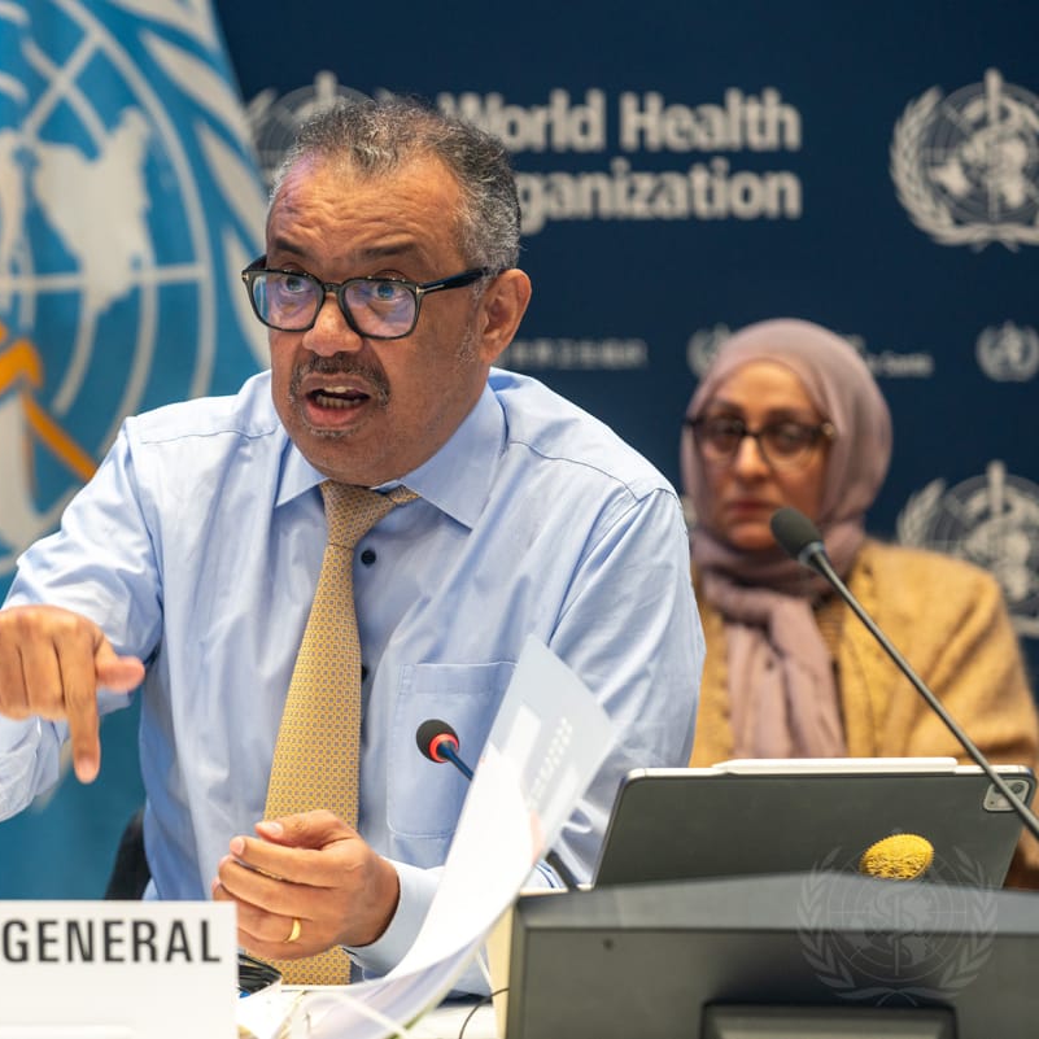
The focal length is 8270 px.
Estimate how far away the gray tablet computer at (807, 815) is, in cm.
481.7
